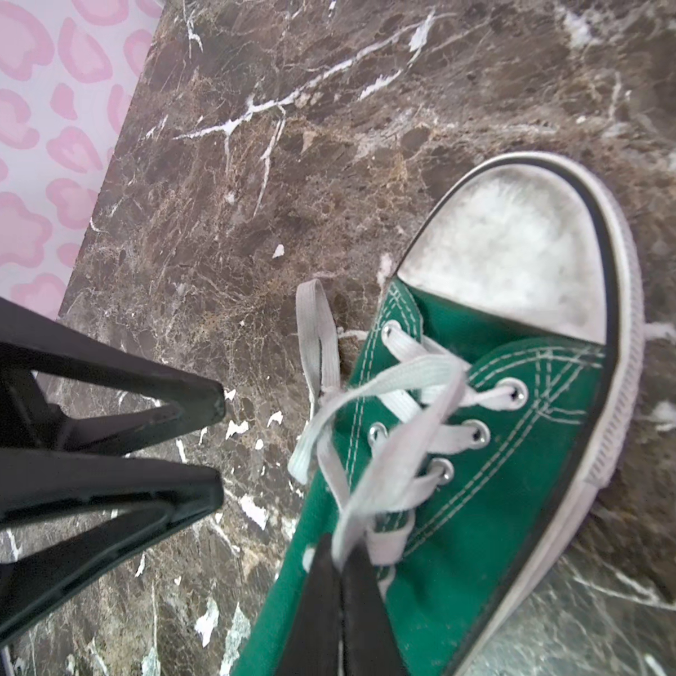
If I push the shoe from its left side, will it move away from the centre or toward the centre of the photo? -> away from the centre
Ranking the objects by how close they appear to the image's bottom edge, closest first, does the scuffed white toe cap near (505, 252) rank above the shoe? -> no
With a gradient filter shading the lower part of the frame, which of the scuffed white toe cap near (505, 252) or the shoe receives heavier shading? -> the shoe
